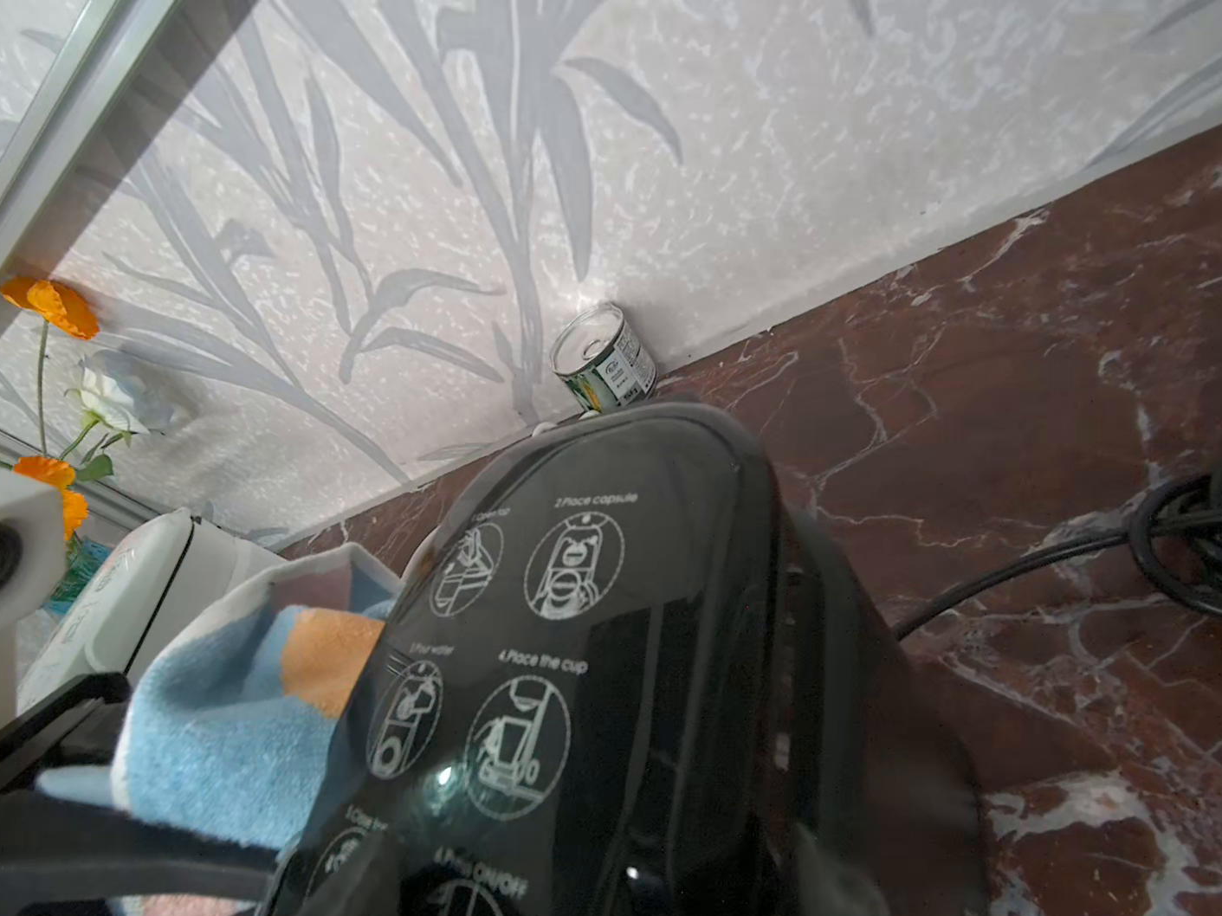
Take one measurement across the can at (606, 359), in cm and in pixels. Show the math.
True size ~ 6.7 cm
Edge pixels: (567, 385), (637, 340)
Size in pixels = sqrt((637 - 567)**2 + (385 - 340)**2) = 83 px
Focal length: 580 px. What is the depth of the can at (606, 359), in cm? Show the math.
Distance from the camera = focal length * true size / size in pixels = 580 * 6.7 / 83 = 46.8 cm
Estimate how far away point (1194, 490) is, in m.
0.24
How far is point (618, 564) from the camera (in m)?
0.12
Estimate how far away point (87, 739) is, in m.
0.16
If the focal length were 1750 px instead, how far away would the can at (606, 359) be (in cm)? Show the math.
Distance from the camera = focal length * true size / size in pixels = 1750 * 6.7 / 83 = 141.3 cm
